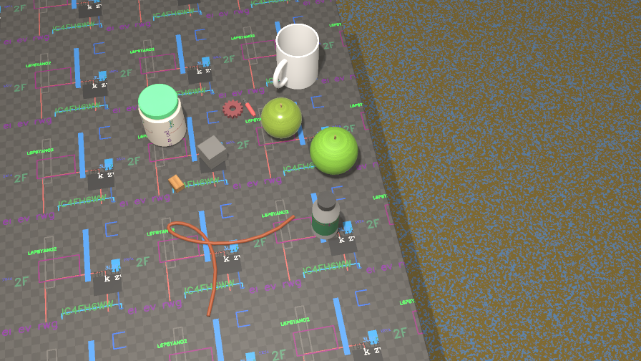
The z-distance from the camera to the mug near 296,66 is 1.4m.
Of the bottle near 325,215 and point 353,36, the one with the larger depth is point 353,36.
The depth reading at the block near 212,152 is 1.3m.
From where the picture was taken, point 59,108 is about 1.4m away.
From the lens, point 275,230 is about 1.3m away.
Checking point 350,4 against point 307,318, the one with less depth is point 307,318.
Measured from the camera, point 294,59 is 1.4m away.
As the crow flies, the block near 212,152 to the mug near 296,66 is 0.2m.
